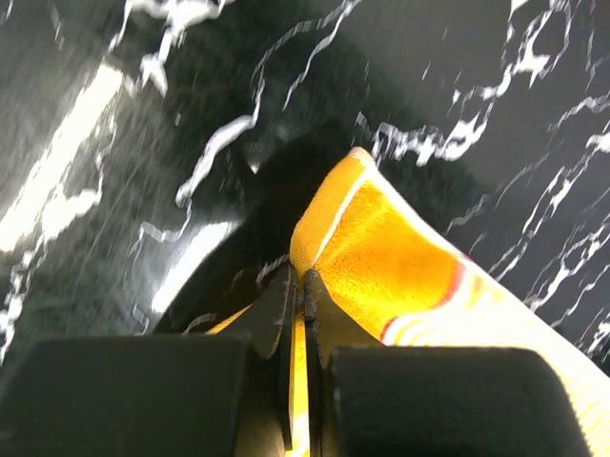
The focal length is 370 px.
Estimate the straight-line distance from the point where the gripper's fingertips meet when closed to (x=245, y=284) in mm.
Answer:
55

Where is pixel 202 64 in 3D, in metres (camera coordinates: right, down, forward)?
(-0.042, -0.068, 0.149)

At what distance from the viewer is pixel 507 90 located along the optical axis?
193 millimetres

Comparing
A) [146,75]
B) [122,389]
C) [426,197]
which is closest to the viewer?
[122,389]

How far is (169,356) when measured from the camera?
0.033m

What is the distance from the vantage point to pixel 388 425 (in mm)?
36

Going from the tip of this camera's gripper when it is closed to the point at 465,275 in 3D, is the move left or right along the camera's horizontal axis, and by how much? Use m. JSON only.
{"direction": "right", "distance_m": 0.087}

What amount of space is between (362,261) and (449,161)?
7.9 cm

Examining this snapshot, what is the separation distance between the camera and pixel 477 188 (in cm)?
21.3

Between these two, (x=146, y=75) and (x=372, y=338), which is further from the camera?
(x=146, y=75)

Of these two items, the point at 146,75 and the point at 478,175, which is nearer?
the point at 146,75

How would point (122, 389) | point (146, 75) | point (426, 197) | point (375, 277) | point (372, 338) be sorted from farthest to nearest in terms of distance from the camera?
point (426, 197), point (375, 277), point (146, 75), point (372, 338), point (122, 389)

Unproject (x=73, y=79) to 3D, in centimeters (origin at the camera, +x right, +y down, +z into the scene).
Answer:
(-8.8, -5.8, 13.9)

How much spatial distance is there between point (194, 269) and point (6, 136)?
0.302 ft

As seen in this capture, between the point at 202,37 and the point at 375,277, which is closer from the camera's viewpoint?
the point at 202,37

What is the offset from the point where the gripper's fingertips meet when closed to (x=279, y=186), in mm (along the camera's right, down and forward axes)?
(-11, -41, 29)

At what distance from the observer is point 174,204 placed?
168 mm

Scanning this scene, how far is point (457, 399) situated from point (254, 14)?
0.157 meters

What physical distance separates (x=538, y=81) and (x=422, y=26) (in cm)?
7.8

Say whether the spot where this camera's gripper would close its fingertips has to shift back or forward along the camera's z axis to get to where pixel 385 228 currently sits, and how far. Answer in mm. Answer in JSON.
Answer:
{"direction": "forward", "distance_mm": 19}

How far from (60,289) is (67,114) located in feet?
0.261

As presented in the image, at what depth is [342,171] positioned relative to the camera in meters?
0.153

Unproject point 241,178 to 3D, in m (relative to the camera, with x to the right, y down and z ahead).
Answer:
(-0.030, -0.025, 0.172)

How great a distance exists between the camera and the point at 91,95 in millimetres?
142

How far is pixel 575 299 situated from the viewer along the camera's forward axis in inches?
11.14

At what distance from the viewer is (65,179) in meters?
0.151

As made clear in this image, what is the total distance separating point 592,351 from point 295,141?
0.329m
